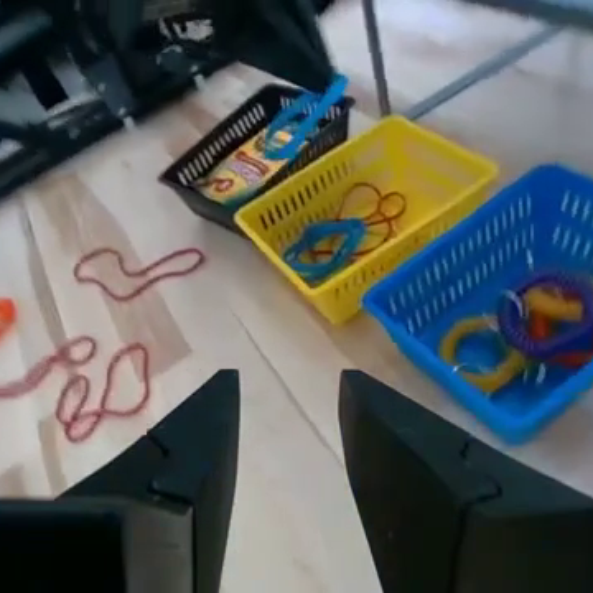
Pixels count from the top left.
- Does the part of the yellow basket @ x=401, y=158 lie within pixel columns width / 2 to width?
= yes
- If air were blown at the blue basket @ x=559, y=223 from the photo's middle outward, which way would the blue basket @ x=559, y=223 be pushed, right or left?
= right
